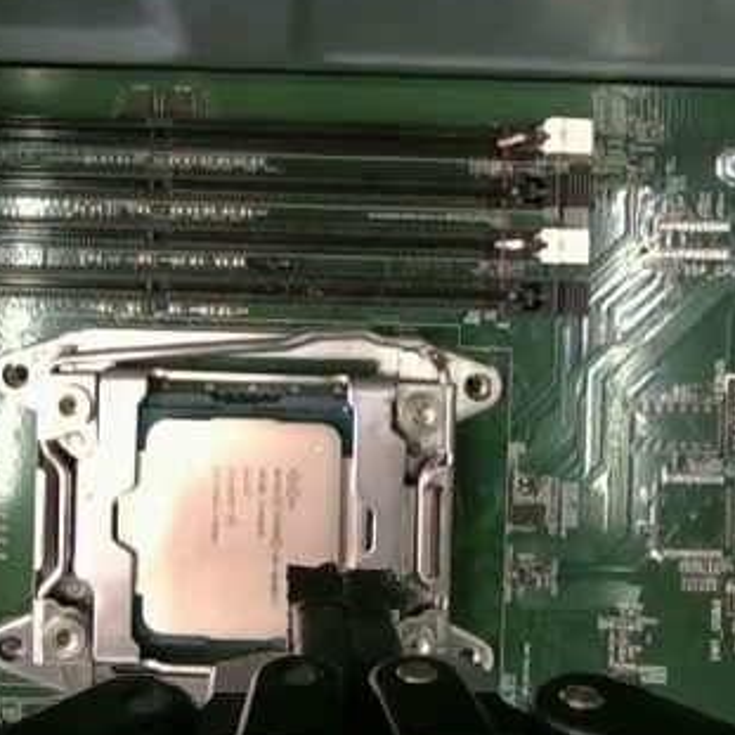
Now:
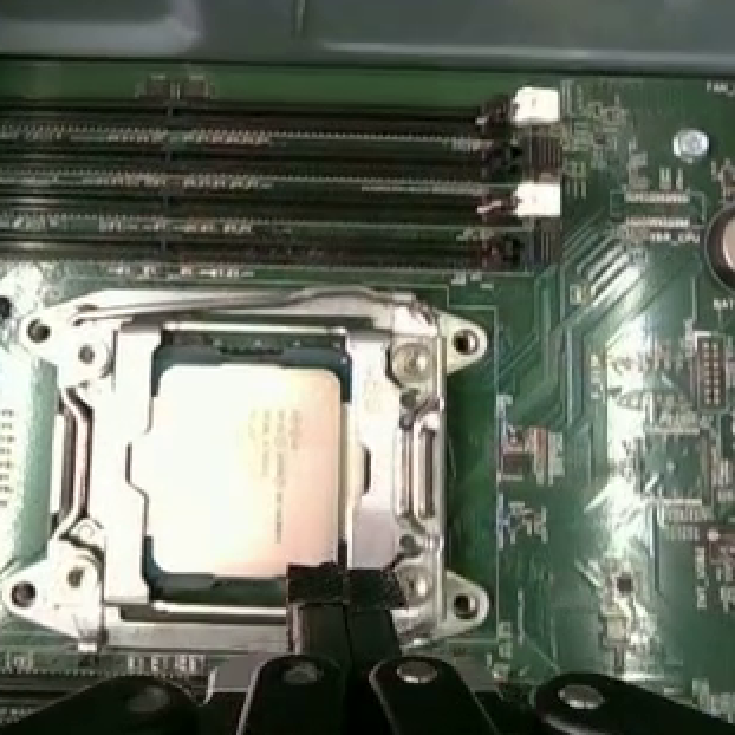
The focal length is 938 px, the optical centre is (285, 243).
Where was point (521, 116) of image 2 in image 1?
[549, 149]
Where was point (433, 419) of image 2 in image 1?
[440, 474]
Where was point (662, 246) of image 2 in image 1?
[697, 280]
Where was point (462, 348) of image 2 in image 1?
[473, 393]
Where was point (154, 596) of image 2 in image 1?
[145, 655]
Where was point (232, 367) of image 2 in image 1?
[225, 421]
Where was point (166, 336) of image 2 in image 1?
[153, 383]
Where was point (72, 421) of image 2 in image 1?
[53, 475]
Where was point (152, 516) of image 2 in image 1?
[141, 574]
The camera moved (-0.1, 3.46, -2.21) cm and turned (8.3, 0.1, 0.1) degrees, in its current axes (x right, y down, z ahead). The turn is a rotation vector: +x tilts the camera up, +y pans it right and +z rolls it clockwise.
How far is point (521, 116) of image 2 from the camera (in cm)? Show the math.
In image 1: (549, 149)
Lens distortion: small
Corrected for the turn = (549, 149) rotated by (-8.3, -0.1, -0.1) degrees = (546, 285)
Disparity in y = 285 − 116 = 169 px
Pixels from centre = 285 − 243 = 42 px
Depth = (focal length × move down − pixels from centre × move ahead) / disparity = (938 × 3.46 − 42 × (-2.21)) / 169 = (3245.48 − (-92.82)) / 169 = 3338.3 / 169 = 19.8 cm
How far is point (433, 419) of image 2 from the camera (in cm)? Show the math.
In image 1: (440, 474)
Lens distortion: small
Corrected for the turn = (440, 474) rotated by (-8.3, -0.1, -0.1) degrees = (446, 624)
Disparity in y = 624 − 419 = 205 px
Pixels from centre = 624 − 243 = 381 px
Depth = (focal length × move down − pixels from centre × move ahead) / disparity = (938 × 3.46 − 381 × (-2.21)) / 205 = (3245.48 − (-842.01)) / 205 = 4087.49 / 205 = 19.9 cm
